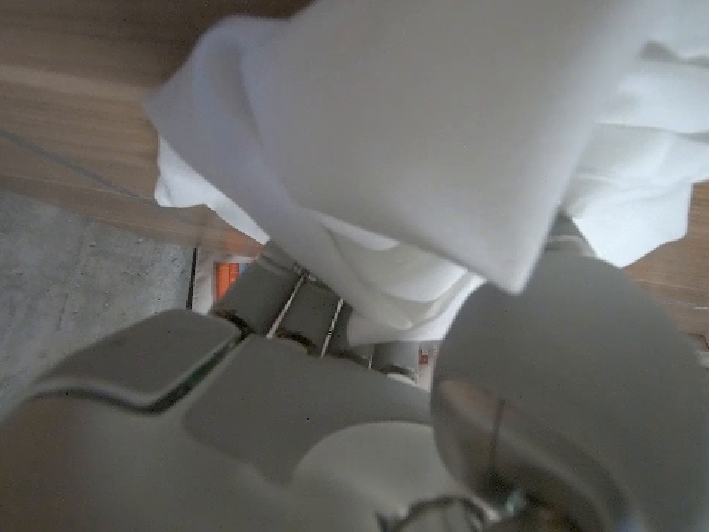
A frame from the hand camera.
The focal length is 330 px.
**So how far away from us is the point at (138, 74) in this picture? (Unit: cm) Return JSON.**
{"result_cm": 13.4}

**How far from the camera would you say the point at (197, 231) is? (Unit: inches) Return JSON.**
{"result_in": 19.2}

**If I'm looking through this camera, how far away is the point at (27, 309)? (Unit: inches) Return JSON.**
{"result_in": 19.3}

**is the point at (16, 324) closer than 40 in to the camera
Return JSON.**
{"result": true}

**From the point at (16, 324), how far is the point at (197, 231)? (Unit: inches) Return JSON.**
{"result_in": 9.9}

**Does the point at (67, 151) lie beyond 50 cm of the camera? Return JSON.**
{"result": false}

